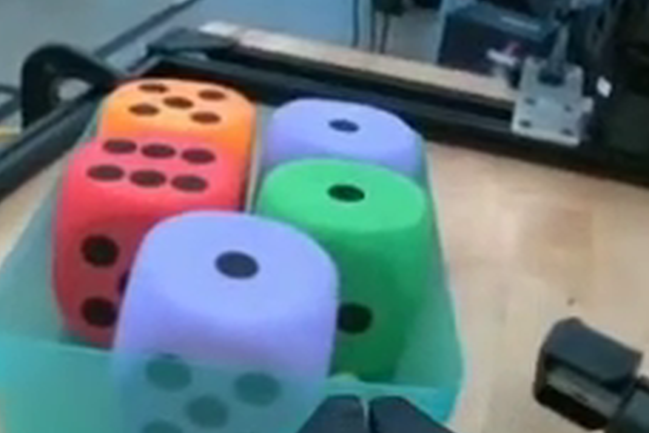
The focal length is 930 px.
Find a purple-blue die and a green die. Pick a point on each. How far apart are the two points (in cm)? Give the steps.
Purple-blue die: at (226, 331), depth: about 32.0 cm
Green die: at (351, 203), depth: about 40.6 cm
Gap in the image plane: about 7.1 cm
Depth gap = 40.6 - 32.0 = 8.6 cm
Straight-line distance = sqrt(gap in the image plane^2 + depth gap^2) = sqrt(7.1^2 + 8.6^2) = 11.2 cm
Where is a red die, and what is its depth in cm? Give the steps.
Location: (143, 180)
Opposite edges: (54, 287), (194, 141)
Apparent span = sqrt((194 - 54)^2 + (287 - 141)^2) = 202 px
True span: about 9.5 cm
Depth = focal length * true span / apparent span = 930 * 9.5 / 202 = 43.7 cm
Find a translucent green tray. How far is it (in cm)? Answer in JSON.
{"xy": [75, 414], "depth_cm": 34.2}
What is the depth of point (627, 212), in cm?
62.6
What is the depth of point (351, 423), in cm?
9.7
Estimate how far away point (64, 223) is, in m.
0.400
